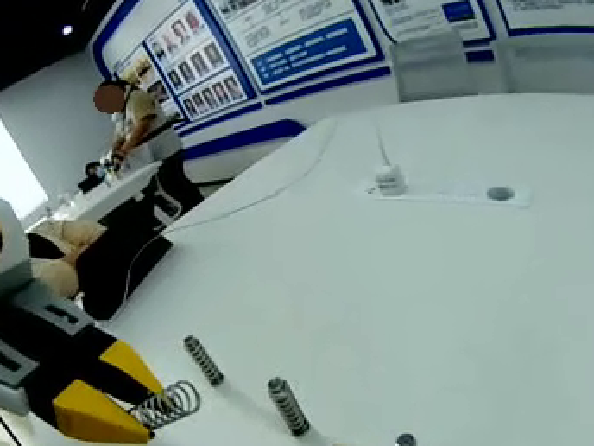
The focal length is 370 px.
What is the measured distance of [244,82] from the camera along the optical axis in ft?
9.665

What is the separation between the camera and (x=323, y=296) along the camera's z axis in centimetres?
38.9

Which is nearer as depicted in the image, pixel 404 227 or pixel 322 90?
pixel 404 227

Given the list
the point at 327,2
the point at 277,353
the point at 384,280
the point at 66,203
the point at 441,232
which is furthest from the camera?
the point at 66,203

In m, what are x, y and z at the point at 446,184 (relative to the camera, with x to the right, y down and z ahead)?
(0.226, -0.064, 0.514)

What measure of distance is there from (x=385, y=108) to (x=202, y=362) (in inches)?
38.91

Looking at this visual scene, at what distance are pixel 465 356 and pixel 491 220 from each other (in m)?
0.206

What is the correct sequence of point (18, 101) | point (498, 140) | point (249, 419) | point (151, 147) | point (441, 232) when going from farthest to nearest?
point (18, 101)
point (151, 147)
point (498, 140)
point (441, 232)
point (249, 419)

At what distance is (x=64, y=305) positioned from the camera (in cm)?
18.6

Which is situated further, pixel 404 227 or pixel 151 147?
pixel 151 147

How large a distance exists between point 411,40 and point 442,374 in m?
1.993

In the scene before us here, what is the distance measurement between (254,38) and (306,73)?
1.648ft

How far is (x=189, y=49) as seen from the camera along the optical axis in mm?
3046

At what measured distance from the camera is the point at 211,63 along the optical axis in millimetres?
3008

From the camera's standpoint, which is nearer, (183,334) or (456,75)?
(183,334)

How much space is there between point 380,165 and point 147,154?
7.078 ft

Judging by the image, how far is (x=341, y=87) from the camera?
2.452 meters

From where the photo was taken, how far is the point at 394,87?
2.207m

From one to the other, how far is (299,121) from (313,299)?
2.637m

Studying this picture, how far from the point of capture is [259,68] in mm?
2755

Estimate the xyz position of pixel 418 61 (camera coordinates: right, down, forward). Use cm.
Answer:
(70.5, -89.1, 179.1)

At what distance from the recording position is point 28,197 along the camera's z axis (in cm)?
352.3

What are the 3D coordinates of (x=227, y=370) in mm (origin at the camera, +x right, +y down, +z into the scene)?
(-66, 146, 334)
